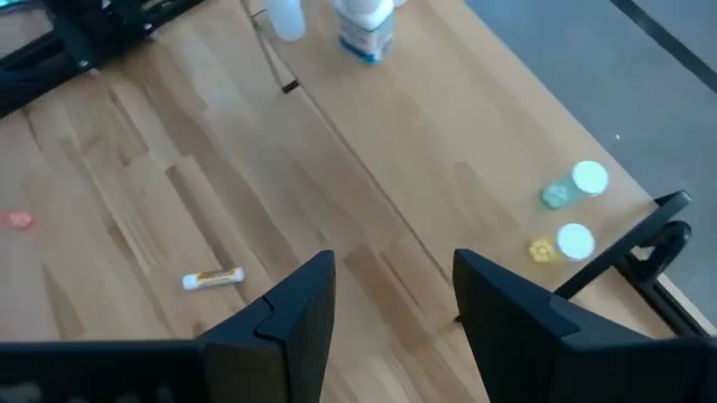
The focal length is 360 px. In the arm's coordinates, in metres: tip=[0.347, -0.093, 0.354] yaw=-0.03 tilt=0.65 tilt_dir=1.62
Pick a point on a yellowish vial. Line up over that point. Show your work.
Yellowish vial: at (542, 251)
Going straight down, the gripper lands at: (392, 299)
Offset right in the image ≈ 0.133 m
Offset up in the image ≈ 0.036 m
Image right, in the arm's axes = (cos(yaw), sin(yaw)) = (cos(-0.03), sin(-0.03)) = (1.000, -0.030)
Image up, in the arm's axes = (-sin(yaw), cos(yaw)) = (0.030, 1.000)
Move = offset right * image right + offset up * image up = 0.133 * (1.000, -0.030) + 0.036 * (0.030, 1.000) = (0.134, 0.032) m
Target = tip + move = (0.347, -0.093) + (0.134, 0.032) = (0.481, -0.061) m
Distance to move = sqrt(0.134^2 + 0.032^2) = 0.138 m
Already lined up (within 0.02 m)? 0.138 >= 0.02, so no
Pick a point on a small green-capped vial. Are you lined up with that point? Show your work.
Small green-capped vial: at (557, 195)
Going straight down, the gripper lands at: (392, 299)
Offset right in the image ≈ 0.145 m
Offset up in the image ≈ 0.082 m
Image right, in the arm's axes = (cos(yaw), sin(yaw)) = (cos(-0.03), sin(-0.03)) = (1.000, -0.030)
Image up, in the arm's axes = (-sin(yaw), cos(yaw)) = (0.030, 1.000)
Move = offset right * image right + offset up * image up = 0.145 * (1.000, -0.030) + 0.082 * (0.030, 1.000) = (0.147, 0.078) m
Target = tip + move = (0.347, -0.093) + (0.147, 0.078) = (0.494, -0.015) m
Distance to move = sqrt(0.147^2 + 0.078^2) = 0.166 m
Lined up (within 0.02 m)? 0.166 >= 0.02, so no
